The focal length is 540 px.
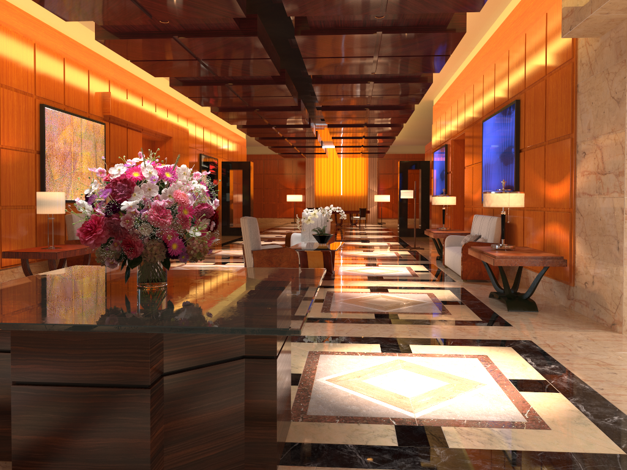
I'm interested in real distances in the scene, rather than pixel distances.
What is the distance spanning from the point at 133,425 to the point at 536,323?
426 centimetres

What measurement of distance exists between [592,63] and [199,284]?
4645 millimetres

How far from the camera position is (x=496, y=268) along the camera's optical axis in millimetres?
7724

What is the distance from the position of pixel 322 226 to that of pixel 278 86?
2715 millimetres

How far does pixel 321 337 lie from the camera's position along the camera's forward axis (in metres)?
4.61

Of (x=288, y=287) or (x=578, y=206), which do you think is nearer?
(x=288, y=287)

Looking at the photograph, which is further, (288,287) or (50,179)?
(50,179)

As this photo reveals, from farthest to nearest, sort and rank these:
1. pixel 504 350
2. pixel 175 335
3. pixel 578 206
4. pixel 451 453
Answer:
pixel 578 206, pixel 504 350, pixel 451 453, pixel 175 335

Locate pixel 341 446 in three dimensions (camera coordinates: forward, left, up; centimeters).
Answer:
(256, -13, -110)

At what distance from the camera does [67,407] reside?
1958mm

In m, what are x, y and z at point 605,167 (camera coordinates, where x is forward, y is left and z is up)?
(5.08, -2.73, 0.43)

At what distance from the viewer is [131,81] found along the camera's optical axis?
11321 mm

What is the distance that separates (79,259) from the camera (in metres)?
7.99

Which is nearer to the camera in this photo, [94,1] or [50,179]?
[94,1]

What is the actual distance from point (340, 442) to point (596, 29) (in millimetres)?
4392

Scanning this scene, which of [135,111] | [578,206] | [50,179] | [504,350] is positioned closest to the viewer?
[504,350]

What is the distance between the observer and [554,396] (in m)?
3.23

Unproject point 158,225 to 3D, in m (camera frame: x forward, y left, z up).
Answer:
(2.34, 0.67, -0.05)

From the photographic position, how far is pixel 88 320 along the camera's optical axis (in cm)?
185

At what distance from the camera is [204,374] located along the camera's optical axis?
7.18 ft

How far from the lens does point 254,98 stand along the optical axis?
1123 cm

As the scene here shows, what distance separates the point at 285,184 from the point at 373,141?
36.7 ft

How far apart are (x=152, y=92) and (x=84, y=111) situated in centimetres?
335
